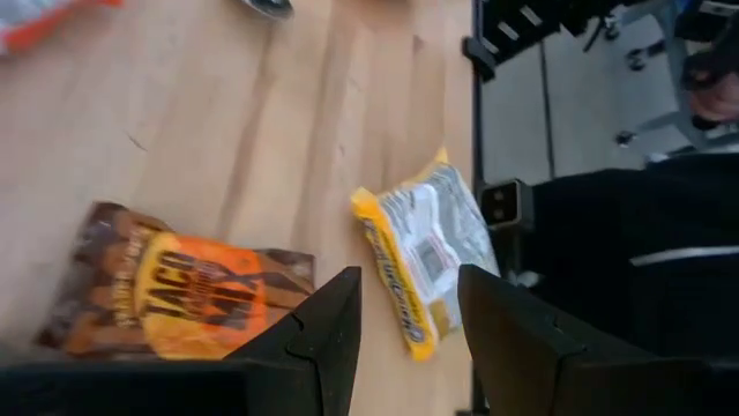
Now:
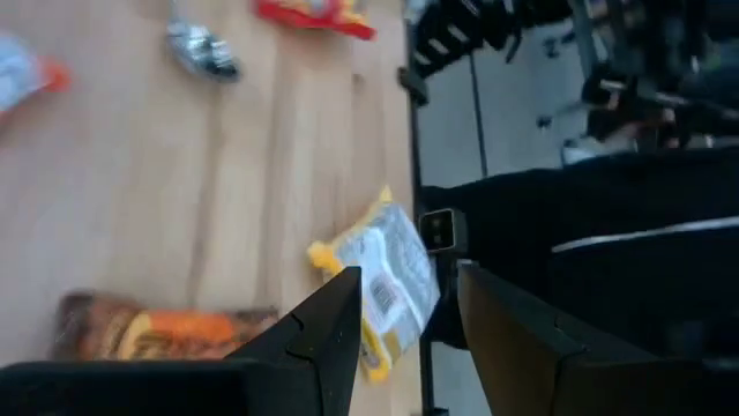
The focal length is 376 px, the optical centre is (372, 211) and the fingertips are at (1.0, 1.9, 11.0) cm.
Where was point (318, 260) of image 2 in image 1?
[363, 210]
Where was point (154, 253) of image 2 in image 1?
[188, 180]
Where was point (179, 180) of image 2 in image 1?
[222, 111]
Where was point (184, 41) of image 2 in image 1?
out of view
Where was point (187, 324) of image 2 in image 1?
[214, 252]
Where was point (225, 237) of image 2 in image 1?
[265, 173]
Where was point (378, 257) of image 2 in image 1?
[429, 218]
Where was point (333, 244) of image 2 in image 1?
[380, 196]
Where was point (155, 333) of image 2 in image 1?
[179, 254]
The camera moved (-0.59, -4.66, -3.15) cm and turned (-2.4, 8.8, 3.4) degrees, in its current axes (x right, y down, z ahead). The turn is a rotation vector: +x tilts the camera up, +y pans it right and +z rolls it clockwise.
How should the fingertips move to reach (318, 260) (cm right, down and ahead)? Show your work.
Same point in image 1: (363, 210)
Lens distortion: small
With the camera's turn undone = (363, 210) rotated by (2.4, -8.8, -3.4) degrees = (304, 196)
Disparity in y = 196 − 260 = -64 px
Pixels from centre = 196 − 211 = -15 px
Depth = (focal length × move down − pixels from centre × move ahead) / disparity = (376 × (-4.66) − (-15) × (-3.15)) / (-64) = (-1752.16 − 47.25) / (-64) = -1799.41 / (-64) = 28.1 cm
Right of the camera = (x − centre x) × depth / focal length = (318 − 372) × 28.1 / 376 = -4.0 cm
Down from the camera = (y − centre y) × depth / focal length = (260 − 211) × 28.1 / 376 = 3.7 cm
From the fingertips = (right, down, depth) − fingertips = (-4.0, 3.7, 28.1) − (1.0, 1.9, 11.0) = (-5.0, 1.8, 17.1) cm
Between the fingers? no
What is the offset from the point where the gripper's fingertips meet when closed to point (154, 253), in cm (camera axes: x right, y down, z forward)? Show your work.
Same point in image 1: (188, 180)
Lens distortion: small
With the camera's turn undone = (188, 180) rotated by (2.4, -8.8, -3.4) degrees = (107, 174)
Disparity in y = 174 − 253 = -79 px
Pixels from centre = 174 − 211 = -37 px
Depth = (focal length × move down − pixels from centre × move ahead) / disparity = (376 × (-4.66) − (-37) × (-3.15)) / (-79) = (-1752.16 − 116.55) / (-79) = -1868.71 / (-79) = 23.7 cm
Right of the camera ≈ -13.9 cm
Down from the camera ≈ 2.7 cm
From the fingertips = (right, down, depth) − fingertips = (-13.9, 2.7, 23.7) − (1.0, 1.9, 11.0) = (-14.9, 0.8, 12.7) cm
Between the fingers? no
